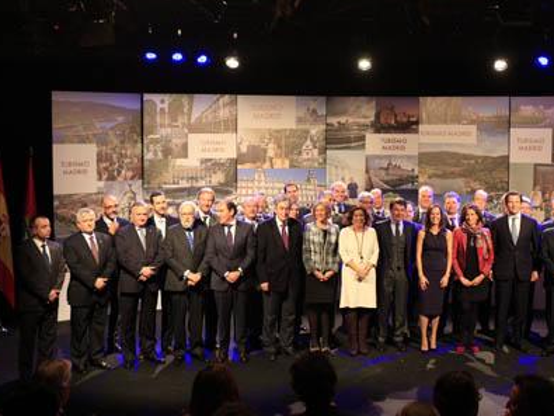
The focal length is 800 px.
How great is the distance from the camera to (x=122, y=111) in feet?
35.7

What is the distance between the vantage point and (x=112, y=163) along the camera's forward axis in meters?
10.8

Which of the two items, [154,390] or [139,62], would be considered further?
[139,62]

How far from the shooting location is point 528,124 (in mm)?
11181

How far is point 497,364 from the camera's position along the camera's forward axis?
26.3 feet

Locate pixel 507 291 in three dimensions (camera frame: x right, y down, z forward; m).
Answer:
(2.49, 0.90, 8.54)

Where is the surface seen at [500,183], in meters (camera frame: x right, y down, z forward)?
(3.18, -0.35, 11.29)

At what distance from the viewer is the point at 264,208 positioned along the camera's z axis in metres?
9.71

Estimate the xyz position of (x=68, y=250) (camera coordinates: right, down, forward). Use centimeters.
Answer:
(-198, 41, 772)

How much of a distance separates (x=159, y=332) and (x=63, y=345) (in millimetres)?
1175

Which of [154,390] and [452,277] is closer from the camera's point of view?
[154,390]

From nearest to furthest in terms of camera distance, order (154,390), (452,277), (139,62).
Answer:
(154,390) < (452,277) < (139,62)

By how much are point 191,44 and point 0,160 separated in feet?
8.87

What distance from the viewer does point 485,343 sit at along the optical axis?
29.2ft

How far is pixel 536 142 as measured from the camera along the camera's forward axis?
1117cm

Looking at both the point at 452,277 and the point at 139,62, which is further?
the point at 139,62

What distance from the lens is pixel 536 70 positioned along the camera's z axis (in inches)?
440

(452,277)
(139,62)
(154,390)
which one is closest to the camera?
(154,390)

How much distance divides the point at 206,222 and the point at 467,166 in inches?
171

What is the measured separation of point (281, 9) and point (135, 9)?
5.95ft

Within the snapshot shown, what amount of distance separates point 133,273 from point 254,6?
3670 mm

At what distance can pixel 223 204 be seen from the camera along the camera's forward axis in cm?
816

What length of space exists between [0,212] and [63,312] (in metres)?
1.78
